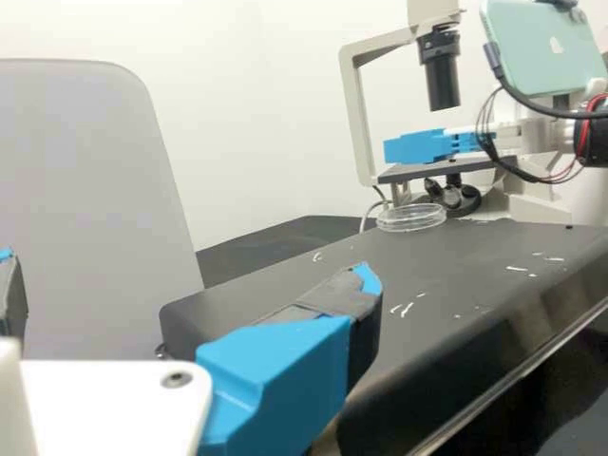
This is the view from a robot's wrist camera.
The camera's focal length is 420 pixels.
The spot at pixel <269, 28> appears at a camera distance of 52.7 in.
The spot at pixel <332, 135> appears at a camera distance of 50.2 in.
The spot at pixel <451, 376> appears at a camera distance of 9.5 in.
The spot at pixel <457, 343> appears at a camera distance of 9.8 in.
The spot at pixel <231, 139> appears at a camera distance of 51.0 in.
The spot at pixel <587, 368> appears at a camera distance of 14.7 in.
